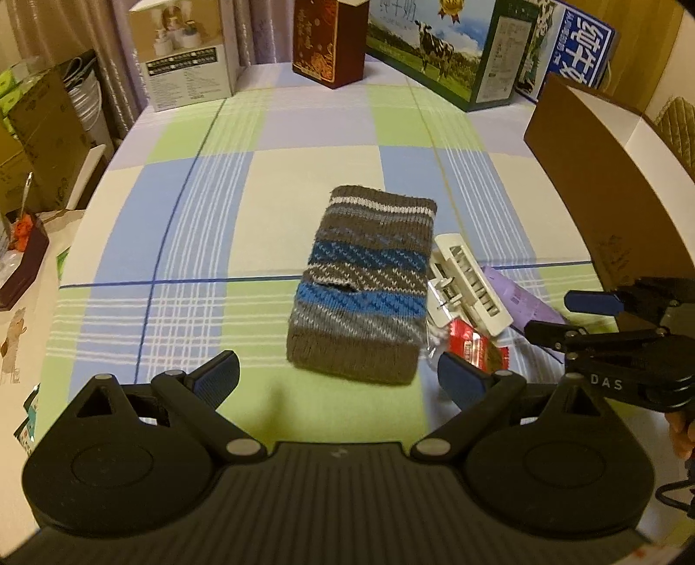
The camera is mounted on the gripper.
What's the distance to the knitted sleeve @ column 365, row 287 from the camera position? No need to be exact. 22 centimetres.
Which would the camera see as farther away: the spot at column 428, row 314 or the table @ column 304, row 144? The table @ column 304, row 144.
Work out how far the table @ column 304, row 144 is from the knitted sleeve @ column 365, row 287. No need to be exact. 22 centimetres.
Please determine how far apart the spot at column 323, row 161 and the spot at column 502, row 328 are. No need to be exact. 25 centimetres.
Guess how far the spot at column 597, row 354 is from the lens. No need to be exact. 14 centimetres.
